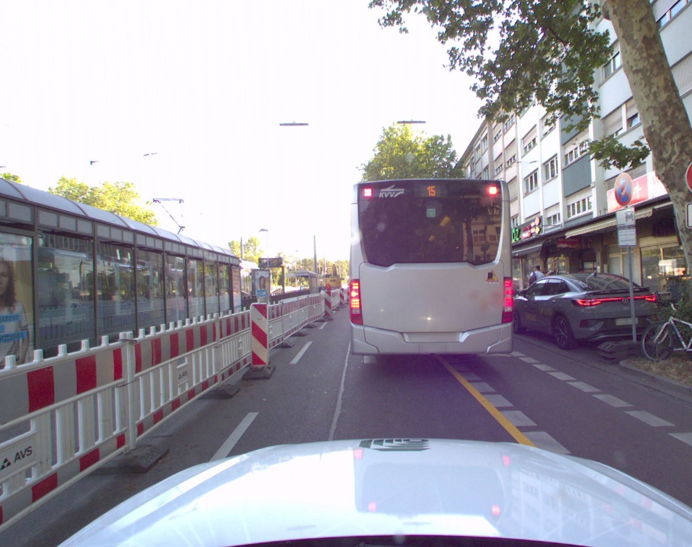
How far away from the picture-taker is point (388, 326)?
6.34 m

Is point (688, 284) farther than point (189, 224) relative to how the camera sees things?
No

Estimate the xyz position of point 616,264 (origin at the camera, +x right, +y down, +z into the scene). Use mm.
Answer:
(12025, -420, 17579)

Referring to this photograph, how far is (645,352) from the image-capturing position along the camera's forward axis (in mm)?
6677

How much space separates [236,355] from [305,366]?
1.33 meters

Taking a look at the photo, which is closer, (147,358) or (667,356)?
(147,358)

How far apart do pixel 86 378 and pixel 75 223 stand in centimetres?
495

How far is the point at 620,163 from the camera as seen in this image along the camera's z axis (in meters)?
6.62

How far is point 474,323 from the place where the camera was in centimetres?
621

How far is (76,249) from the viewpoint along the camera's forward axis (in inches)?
396

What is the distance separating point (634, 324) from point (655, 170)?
2.79 metres

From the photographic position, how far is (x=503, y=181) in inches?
249

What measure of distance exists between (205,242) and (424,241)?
34.5ft

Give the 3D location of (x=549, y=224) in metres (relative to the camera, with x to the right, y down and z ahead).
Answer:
(12.70, -3.03, 25.10)

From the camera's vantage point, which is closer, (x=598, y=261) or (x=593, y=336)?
(x=593, y=336)

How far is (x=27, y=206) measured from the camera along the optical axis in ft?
20.7

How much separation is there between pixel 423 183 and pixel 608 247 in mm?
15987

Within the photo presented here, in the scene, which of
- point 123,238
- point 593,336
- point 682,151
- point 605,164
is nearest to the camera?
point 682,151

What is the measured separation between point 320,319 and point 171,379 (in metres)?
12.1

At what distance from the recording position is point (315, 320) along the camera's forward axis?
1685 cm

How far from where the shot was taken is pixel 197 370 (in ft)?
17.4

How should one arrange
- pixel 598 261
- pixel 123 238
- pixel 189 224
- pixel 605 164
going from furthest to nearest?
1. pixel 189 224
2. pixel 598 261
3. pixel 123 238
4. pixel 605 164

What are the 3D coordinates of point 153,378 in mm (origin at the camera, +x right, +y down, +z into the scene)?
(-1813, 998, 4253)
